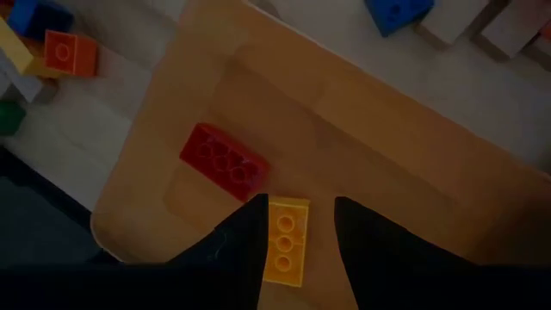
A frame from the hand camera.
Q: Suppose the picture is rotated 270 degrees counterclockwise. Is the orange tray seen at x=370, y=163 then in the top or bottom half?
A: bottom
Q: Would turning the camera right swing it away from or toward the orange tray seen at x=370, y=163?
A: toward
